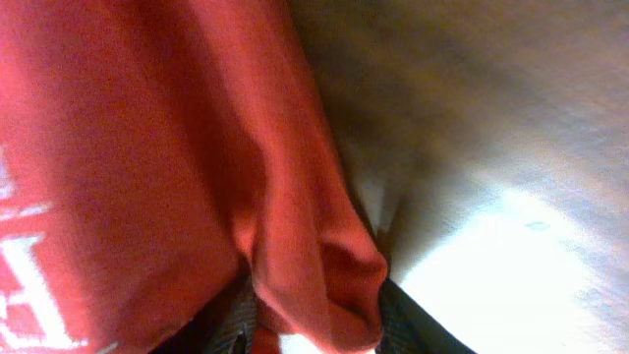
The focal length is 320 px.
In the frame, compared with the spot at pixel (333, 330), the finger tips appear higher.
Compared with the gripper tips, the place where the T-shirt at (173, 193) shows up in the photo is higher.
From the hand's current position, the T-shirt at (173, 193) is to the left.
